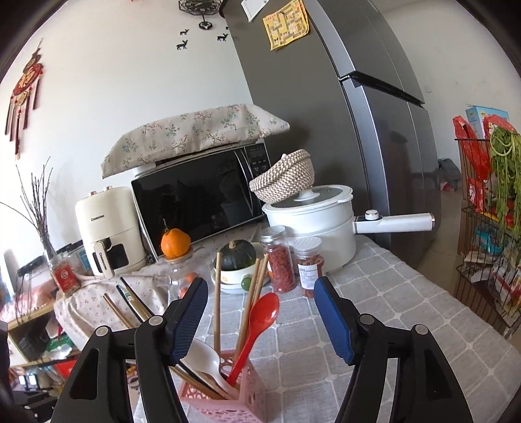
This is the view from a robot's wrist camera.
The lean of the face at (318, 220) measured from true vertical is 1 deg.
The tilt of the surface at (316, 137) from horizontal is 89 deg.
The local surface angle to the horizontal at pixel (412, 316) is 0 deg.
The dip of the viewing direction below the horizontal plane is 13 deg.
